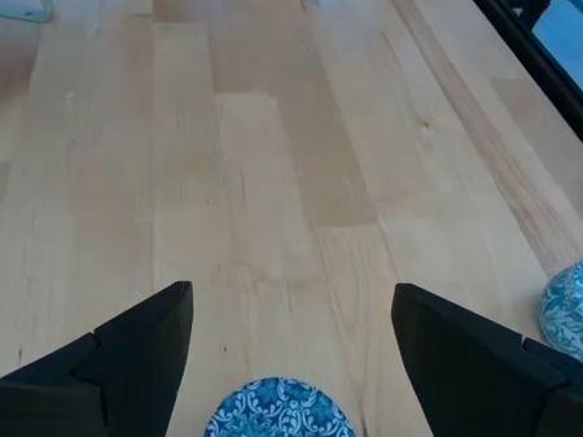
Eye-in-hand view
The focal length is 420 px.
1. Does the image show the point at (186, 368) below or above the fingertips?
below
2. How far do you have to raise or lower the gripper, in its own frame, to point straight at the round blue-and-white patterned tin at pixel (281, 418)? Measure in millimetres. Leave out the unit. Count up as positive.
-74
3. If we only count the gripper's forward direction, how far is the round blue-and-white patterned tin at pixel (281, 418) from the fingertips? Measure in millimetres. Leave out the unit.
35
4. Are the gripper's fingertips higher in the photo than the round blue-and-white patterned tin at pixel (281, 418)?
yes
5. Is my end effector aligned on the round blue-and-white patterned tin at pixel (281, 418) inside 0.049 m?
no
